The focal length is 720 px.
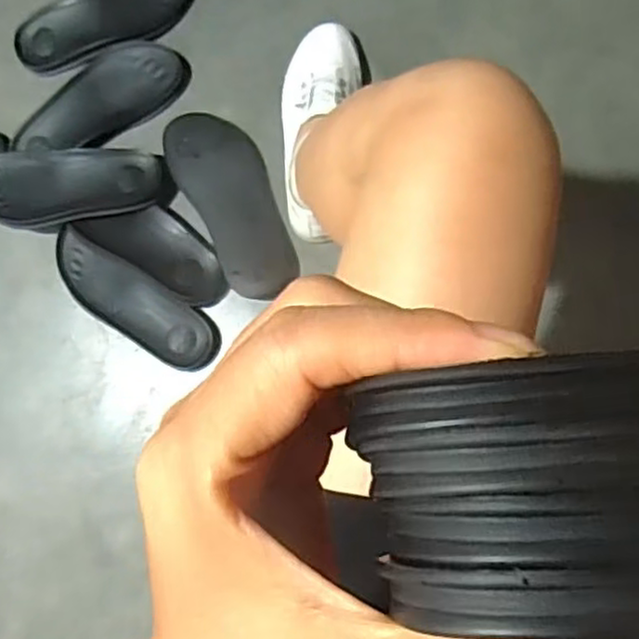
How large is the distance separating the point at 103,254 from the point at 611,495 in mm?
785

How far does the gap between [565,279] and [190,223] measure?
42.3 cm

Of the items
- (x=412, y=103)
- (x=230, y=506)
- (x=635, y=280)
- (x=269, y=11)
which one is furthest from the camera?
(x=269, y=11)

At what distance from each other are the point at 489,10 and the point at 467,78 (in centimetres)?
46.5

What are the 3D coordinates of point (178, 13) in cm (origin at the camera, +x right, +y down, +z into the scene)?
(-16.8, -36.3, 86.9)

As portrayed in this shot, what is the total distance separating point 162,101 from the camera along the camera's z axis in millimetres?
862

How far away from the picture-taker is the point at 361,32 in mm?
845

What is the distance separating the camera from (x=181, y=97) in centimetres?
86.1

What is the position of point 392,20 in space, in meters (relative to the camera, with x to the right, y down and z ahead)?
(0.082, -0.339, 0.841)

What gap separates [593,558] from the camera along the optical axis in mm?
141

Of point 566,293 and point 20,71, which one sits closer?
point 566,293

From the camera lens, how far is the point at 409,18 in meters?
0.837

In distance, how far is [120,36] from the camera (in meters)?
0.868

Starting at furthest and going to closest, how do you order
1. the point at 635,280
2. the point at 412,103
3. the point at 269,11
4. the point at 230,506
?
1. the point at 269,11
2. the point at 635,280
3. the point at 412,103
4. the point at 230,506

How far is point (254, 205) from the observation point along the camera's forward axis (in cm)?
83.7

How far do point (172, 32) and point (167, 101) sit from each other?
8.4cm

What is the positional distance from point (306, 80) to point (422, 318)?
706mm

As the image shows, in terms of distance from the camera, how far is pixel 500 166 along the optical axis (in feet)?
1.249

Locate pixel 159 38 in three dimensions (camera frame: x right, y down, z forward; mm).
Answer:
(-191, -333, 867)

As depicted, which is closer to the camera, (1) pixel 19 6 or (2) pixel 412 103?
(2) pixel 412 103

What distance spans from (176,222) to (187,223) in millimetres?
12

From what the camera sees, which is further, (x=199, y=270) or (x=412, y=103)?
(x=199, y=270)

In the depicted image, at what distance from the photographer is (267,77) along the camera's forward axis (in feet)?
2.802
